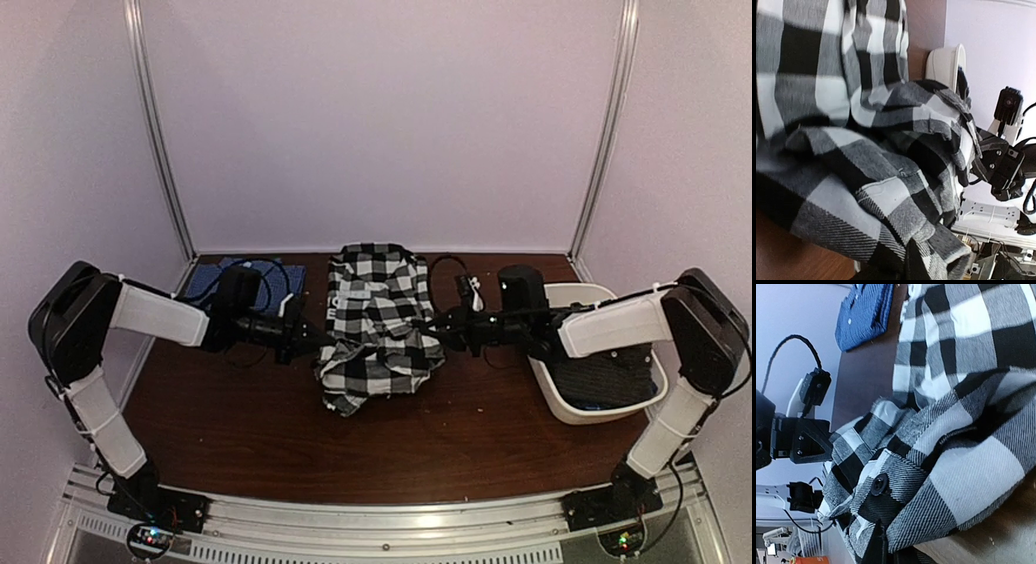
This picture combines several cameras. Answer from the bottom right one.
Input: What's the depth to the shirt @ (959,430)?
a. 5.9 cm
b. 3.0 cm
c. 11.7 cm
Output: c.
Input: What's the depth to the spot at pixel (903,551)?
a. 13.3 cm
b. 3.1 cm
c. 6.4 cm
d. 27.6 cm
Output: c.
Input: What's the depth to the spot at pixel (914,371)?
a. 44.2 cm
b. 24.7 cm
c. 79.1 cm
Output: b.
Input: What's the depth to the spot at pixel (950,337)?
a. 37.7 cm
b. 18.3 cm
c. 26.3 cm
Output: b.
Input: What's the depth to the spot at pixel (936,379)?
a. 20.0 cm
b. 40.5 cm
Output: a.
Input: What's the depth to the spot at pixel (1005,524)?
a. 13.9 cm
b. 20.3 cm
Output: a.
